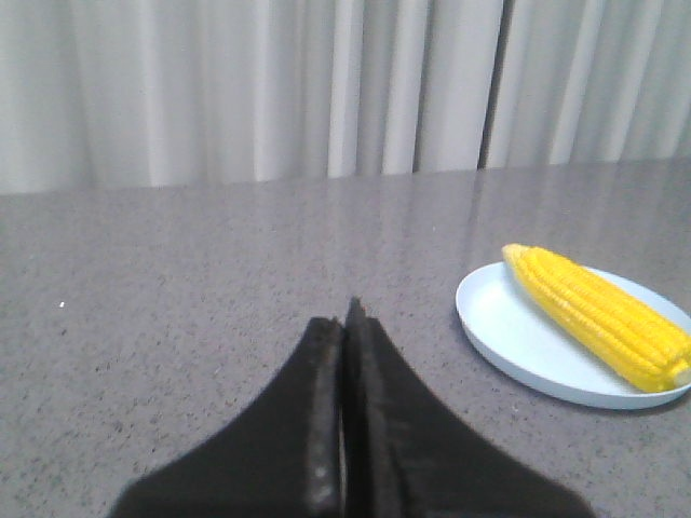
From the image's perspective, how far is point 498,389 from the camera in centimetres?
36.3

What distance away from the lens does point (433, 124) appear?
811 millimetres

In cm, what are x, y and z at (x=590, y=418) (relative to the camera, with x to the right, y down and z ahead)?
(15.6, 11.7, 34.2)

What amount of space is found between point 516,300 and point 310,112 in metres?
0.411

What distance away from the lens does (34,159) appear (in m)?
0.652

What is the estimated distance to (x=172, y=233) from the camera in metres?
0.575

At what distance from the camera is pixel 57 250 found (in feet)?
1.731

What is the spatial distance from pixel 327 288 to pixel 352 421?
0.382 meters

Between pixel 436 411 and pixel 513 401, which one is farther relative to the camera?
pixel 513 401

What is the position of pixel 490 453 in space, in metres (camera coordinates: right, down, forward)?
(0.019, 0.028, 0.069)

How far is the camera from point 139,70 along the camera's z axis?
2.112 feet

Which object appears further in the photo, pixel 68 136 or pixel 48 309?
pixel 68 136

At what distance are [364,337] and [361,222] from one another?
51.9 centimetres

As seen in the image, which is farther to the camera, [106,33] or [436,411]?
[106,33]

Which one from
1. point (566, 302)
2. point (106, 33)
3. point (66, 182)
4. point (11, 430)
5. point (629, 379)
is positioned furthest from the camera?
point (66, 182)

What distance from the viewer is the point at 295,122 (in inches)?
29.01

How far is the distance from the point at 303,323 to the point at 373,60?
44.5 centimetres

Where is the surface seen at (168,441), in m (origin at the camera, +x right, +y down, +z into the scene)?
(-0.103, 0.121, 0.311)

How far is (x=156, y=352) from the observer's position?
386 millimetres

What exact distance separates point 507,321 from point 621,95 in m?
0.615

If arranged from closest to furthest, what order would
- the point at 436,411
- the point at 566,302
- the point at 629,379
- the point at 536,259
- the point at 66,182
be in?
the point at 436,411 → the point at 629,379 → the point at 566,302 → the point at 536,259 → the point at 66,182

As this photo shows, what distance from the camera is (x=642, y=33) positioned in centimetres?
83.1

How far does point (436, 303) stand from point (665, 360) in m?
0.173
